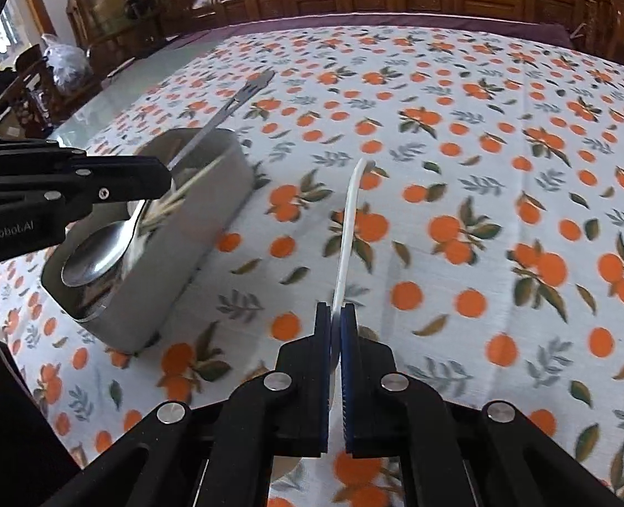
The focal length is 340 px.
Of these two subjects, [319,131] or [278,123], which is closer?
[319,131]

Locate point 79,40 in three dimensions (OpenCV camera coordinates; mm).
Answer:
(-1472, -1265, 1422)

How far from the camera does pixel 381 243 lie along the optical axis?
0.794ft

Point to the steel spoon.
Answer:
[99, 253]

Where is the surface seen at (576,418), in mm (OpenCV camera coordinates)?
(147, 98, 133)

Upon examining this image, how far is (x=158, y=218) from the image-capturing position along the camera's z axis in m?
0.288

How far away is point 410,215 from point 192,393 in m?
0.203

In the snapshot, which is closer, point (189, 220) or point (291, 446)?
point (291, 446)

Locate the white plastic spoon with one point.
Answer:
(345, 234)

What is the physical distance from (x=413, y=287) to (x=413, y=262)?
0.066 feet

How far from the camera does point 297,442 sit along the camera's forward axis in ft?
0.228

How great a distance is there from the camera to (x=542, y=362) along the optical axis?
0.160m

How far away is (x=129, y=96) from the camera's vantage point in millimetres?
649

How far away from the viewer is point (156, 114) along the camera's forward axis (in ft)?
1.673

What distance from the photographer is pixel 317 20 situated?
1.078 meters

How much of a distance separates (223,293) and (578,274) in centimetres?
25.9

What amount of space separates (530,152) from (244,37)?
0.751m

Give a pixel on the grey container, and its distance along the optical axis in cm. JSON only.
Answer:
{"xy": [187, 257], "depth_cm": 25.2}

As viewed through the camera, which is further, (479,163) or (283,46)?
(283,46)

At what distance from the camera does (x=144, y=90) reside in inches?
25.14
